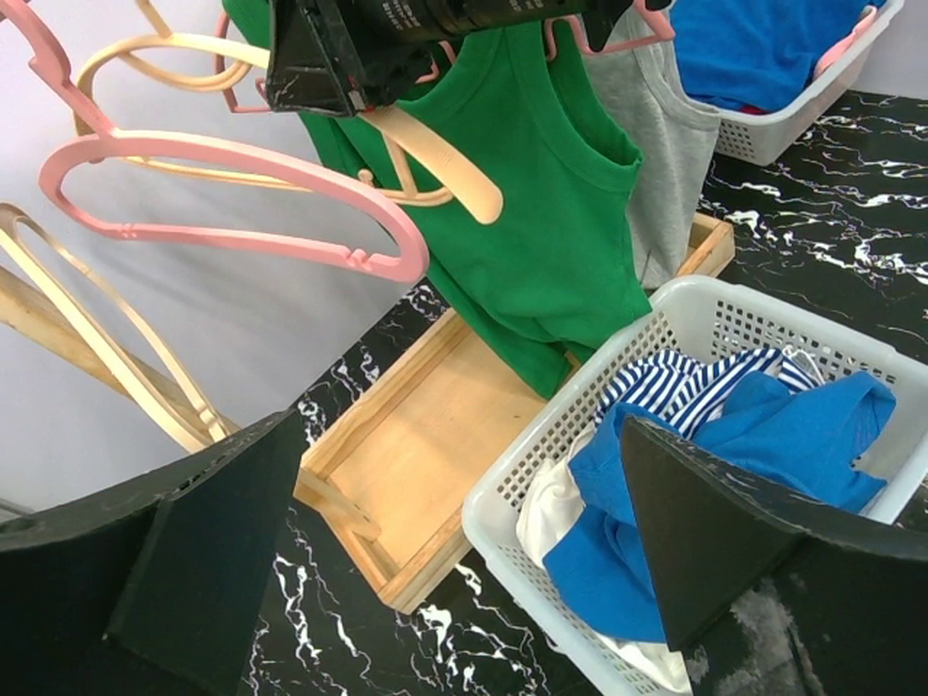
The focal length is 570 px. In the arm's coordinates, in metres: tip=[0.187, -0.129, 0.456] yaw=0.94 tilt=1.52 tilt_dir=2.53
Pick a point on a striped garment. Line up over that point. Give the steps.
Striped garment: at (685, 390)
Going straight down, the gripper lands at: (666, 672)
Offset right in the image ~ 0.068 m
Offset up in the image ~ 0.200 m
Image right, in the arm's axes = (cos(yaw), sin(yaw)) = (cos(0.94), sin(0.94)) = (0.590, 0.808)
Image up, in the arm's axes = (-sin(yaw), cos(yaw)) = (-0.808, 0.590)
Move = offset right * image right + offset up * image up = 0.068 * (0.590, 0.808) + 0.200 * (-0.808, 0.590) = (-0.121, 0.173) m
New position = tip + move = (0.187, -0.129) + (-0.121, 0.173) = (0.066, 0.044) m
Length of the move = sqrt((-0.121)**2 + 0.173**2) = 0.211 m
Lined up already (within 0.02 m)? 0.211 >= 0.02, so no
